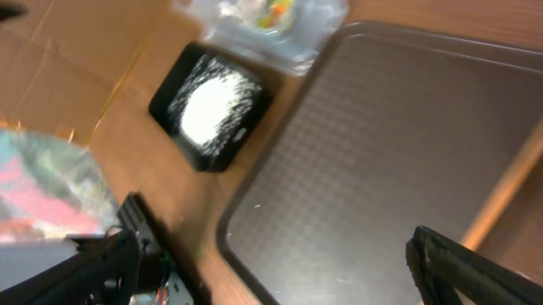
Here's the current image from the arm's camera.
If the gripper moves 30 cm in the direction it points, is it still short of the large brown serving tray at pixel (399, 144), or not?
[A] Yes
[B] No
B
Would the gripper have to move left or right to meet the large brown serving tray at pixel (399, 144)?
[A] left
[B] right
B
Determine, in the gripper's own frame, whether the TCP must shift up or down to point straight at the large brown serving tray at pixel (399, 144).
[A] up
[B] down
B
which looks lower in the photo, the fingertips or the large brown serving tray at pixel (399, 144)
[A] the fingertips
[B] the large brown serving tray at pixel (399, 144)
A
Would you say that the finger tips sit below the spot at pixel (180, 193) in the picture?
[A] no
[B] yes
B
